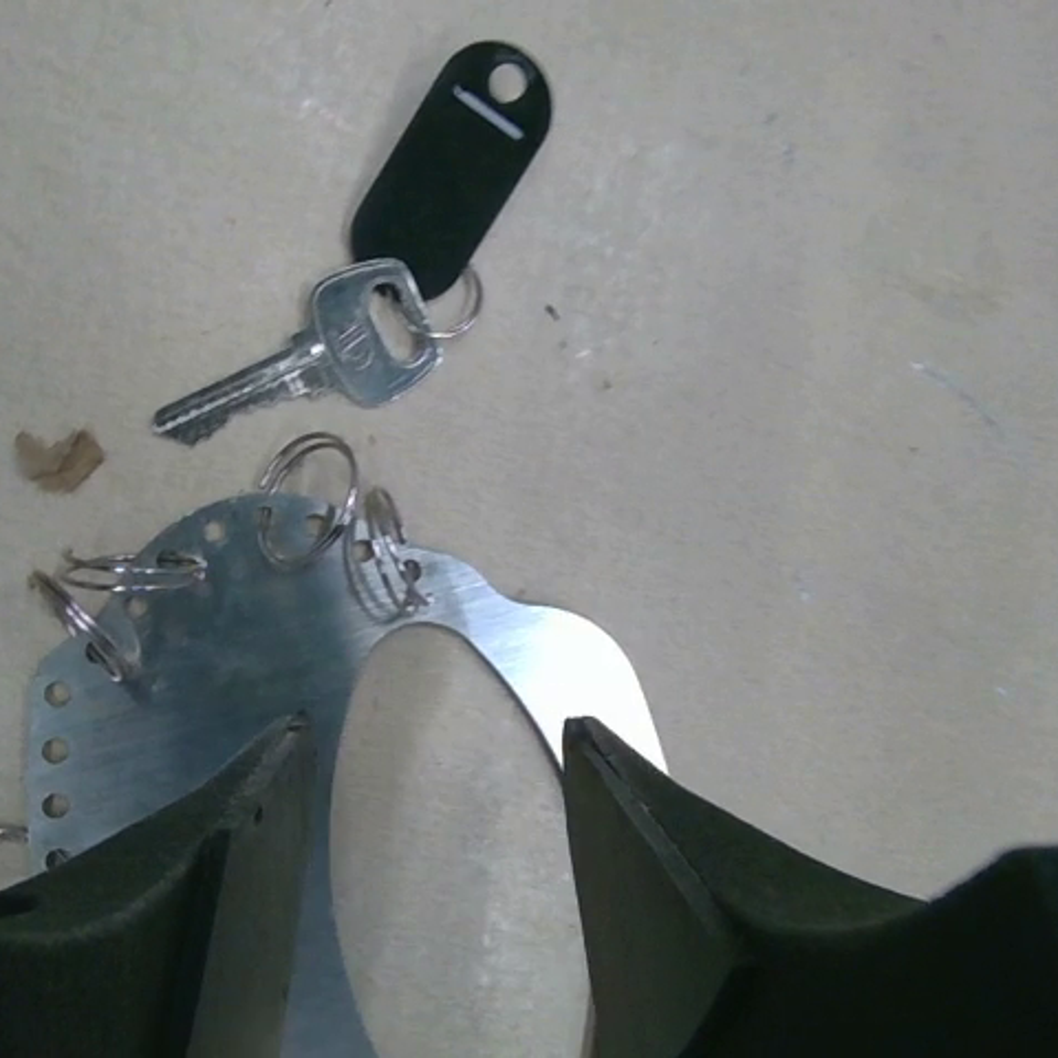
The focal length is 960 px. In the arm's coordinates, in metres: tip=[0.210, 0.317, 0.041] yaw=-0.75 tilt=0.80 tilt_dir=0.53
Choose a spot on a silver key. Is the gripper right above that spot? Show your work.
Silver key: pixel (333, 358)
Going straight down, the gripper lands at: (393, 674)
Error right in the image ~ -0.010 m
Error up in the image ~ 0.058 m
Image right, in the arm's axes = (cos(yaw), sin(yaw)) = (cos(-0.75), sin(-0.75)) = (0.732, -0.682)
Image up, in the arm's axes = (-sin(yaw), cos(yaw)) = (0.682, 0.732)
Move = error right * image right + error up * image up = -0.010 * (0.732, -0.682) + 0.058 * (0.682, 0.732) = (0.032, 0.049) m
New position = tip + move = (0.210, 0.317) + (0.032, 0.049) = (0.242, 0.366) m
Length of the move = sqrt(0.032**2 + 0.049**2) = 0.059 m
Lined up (within 0.02 m)? 0.059 >= 0.02, so no
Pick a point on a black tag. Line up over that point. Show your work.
Black tag: pixel (450, 175)
Going straight down, the gripper lands at: (393, 674)
Error right in the image ~ 0.010 m
Error up in the image ~ 0.090 m
Image right, in the arm's axes = (cos(yaw), sin(yaw)) = (cos(-0.75), sin(-0.75)) = (0.732, -0.682)
Image up, in the arm's axes = (-sin(yaw), cos(yaw)) = (0.682, 0.732)
Move = error right * image right + error up * image up = 0.010 * (0.732, -0.682) + 0.090 * (0.682, 0.732) = (0.069, 0.059) m
New position = tip + move = (0.210, 0.317) + (0.069, 0.059) = (0.279, 0.376) m
Length of the move = sqrt(0.069**2 + 0.059**2) = 0.091 m
Lined up before moving (within 0.02 m)? 0.091 >= 0.02, so no
